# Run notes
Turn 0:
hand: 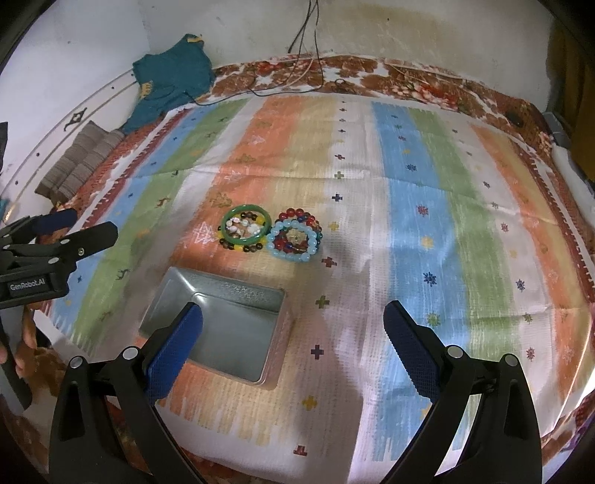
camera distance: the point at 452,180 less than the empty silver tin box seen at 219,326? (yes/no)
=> No.
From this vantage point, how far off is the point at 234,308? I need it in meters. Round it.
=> I'd say 0.25 m.
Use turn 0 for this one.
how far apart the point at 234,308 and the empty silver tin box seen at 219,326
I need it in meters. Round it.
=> Around 0.03 m, point to point.
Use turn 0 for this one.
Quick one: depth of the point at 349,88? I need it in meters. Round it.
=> The point at 349,88 sits about 0.63 m away.
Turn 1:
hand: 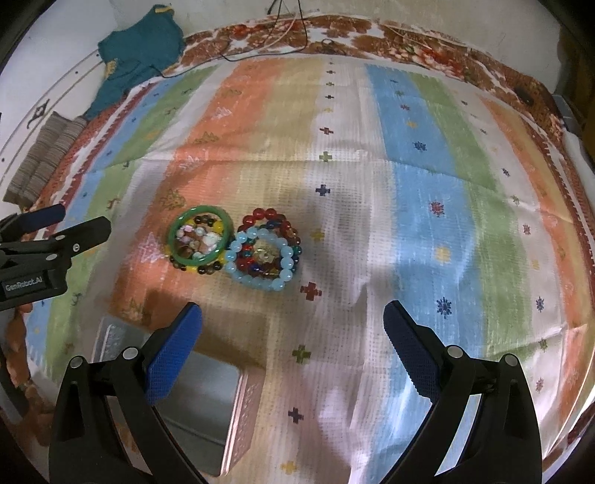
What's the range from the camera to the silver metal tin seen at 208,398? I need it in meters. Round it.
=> 0.16 m or so.
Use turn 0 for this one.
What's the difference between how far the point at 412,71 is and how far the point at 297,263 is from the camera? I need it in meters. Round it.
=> By about 0.33 m.
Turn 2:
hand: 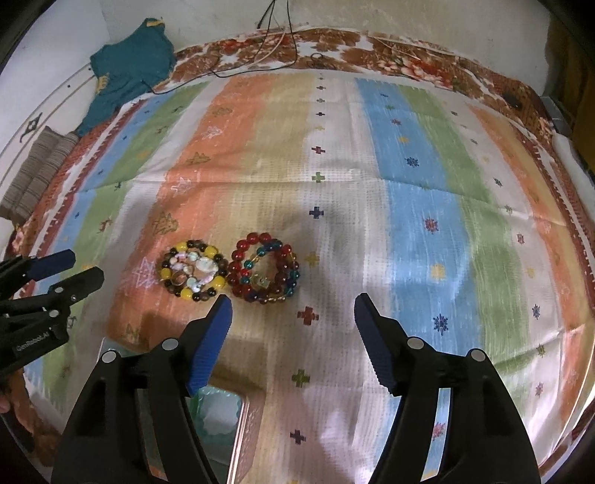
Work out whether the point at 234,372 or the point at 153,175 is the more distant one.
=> The point at 153,175, I'd say.
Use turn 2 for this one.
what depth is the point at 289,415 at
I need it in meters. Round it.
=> Around 0.15 m.
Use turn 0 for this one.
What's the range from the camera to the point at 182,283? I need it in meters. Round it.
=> Roughly 0.25 m from the viewpoint.
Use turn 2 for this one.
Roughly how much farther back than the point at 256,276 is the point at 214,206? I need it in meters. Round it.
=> The point at 214,206 is farther by 0.05 m.
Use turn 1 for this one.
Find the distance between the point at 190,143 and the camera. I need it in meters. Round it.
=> Close to 0.31 m.
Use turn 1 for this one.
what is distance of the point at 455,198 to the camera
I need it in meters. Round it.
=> Approximately 0.24 m.
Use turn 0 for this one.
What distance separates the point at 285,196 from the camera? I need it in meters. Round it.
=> The camera is 0.36 m from the point at 285,196.
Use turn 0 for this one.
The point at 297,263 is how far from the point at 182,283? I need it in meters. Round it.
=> Close to 0.15 m.
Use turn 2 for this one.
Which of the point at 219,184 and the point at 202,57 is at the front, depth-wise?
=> The closer one is the point at 219,184.
